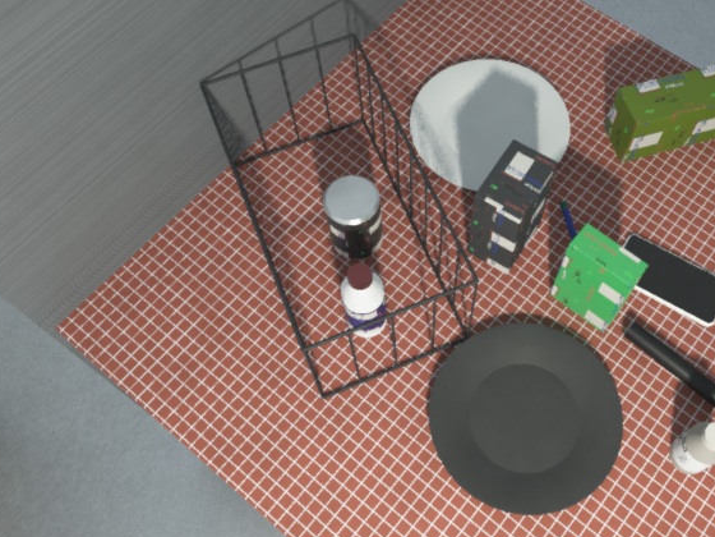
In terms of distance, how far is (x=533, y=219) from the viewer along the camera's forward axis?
39.66 inches

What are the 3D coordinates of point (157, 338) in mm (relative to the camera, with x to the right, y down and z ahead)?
(-263, 92, 1061)

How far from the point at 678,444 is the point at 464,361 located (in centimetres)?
28.1

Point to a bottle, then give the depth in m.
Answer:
(700,446), 0.857 m

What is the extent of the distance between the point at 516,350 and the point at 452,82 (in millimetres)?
442

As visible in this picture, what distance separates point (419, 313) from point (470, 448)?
19.3cm

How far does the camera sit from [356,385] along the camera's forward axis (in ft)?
3.307

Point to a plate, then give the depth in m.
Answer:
(525, 418), 0.972 m

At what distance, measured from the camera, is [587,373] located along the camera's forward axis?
3.216ft

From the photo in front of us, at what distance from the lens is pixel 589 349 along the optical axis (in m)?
0.987

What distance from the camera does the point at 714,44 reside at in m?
2.236

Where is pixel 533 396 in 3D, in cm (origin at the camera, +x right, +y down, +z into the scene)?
(22.5, 16.5, 98.3)

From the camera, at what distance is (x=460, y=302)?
1.050 meters

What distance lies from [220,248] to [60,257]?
0.207m

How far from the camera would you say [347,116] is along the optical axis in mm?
1191

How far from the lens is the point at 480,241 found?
1027 mm
